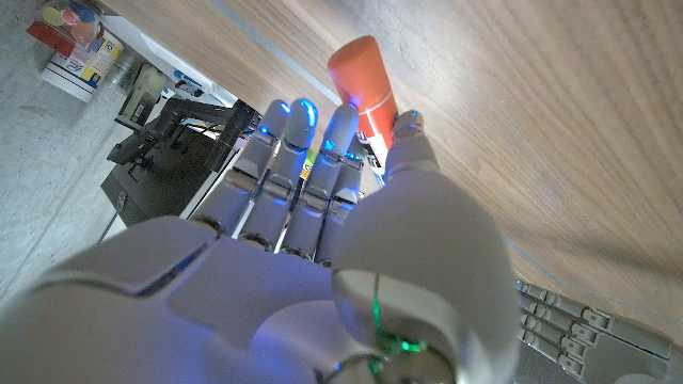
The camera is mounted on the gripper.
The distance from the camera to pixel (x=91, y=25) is 57 cm.
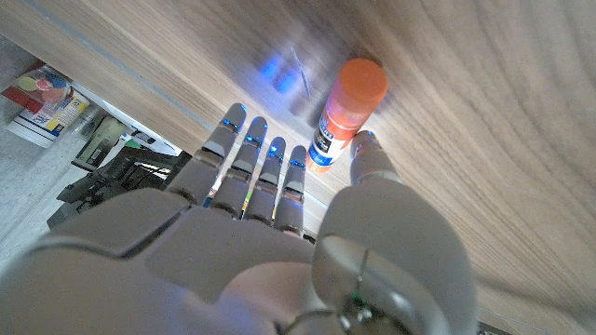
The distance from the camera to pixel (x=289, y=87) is 16 cm.
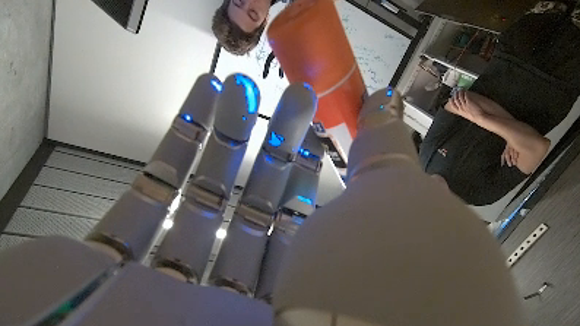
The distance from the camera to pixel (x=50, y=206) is 168 cm.
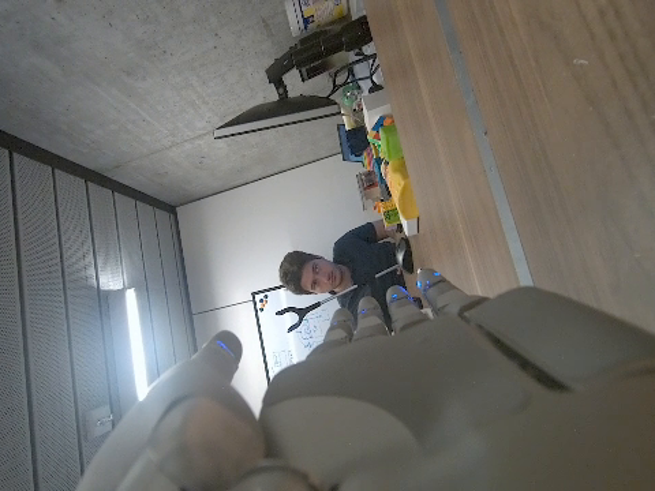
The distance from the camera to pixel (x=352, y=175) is 243 cm.
